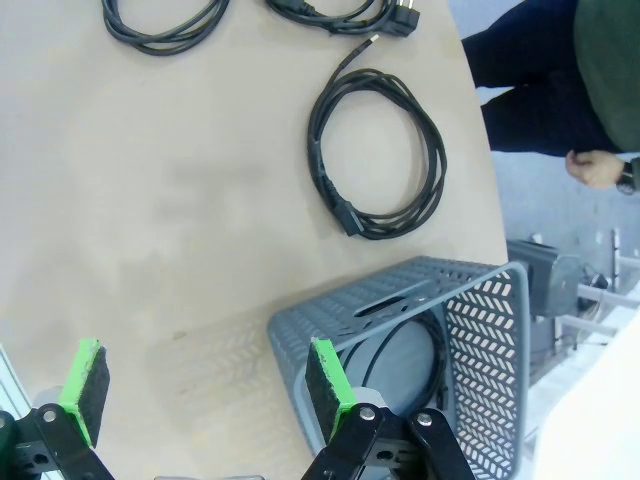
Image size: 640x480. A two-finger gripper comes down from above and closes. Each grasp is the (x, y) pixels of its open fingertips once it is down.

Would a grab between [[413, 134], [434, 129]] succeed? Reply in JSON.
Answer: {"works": true}

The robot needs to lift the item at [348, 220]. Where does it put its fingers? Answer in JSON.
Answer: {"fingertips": [[301, 181], [331, 164]]}

